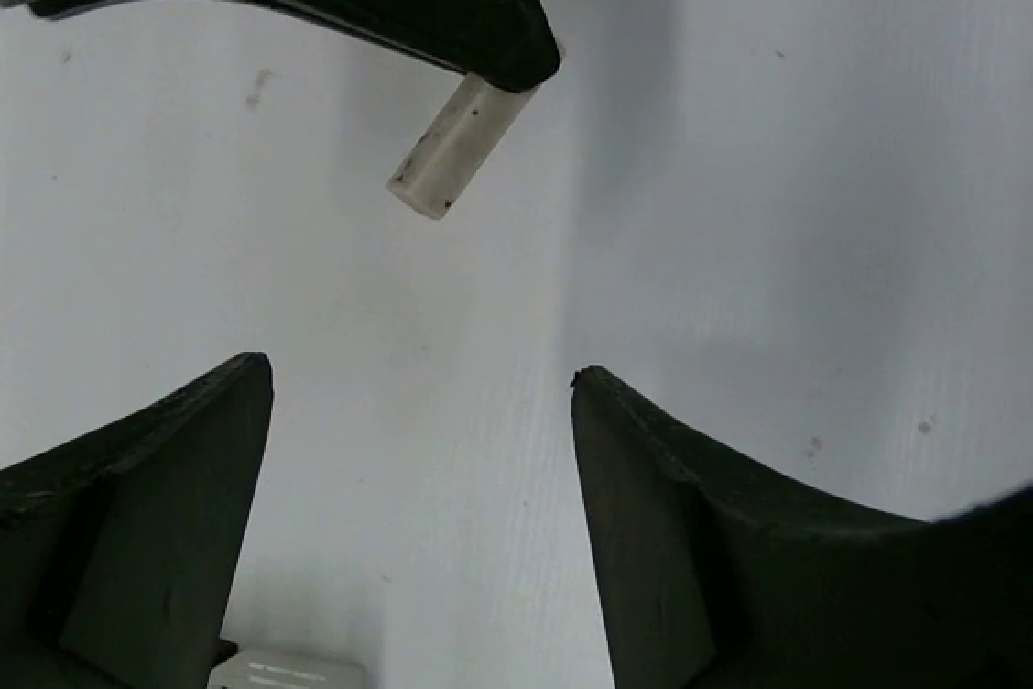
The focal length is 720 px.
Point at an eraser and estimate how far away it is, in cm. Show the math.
Location: (455, 145)
Edge pixels: (411, 206), (498, 88)
Apparent size = √((498 − 411)² + (206 − 88)²) = 147 px
Physical size ≈ 3.6 cm
Depth = focal length × physical size ÷ apparent size = 720 × 3.6 ÷ 147 = 17.6 cm
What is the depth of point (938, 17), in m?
0.28
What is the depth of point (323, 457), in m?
0.38
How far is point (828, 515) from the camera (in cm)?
7.3
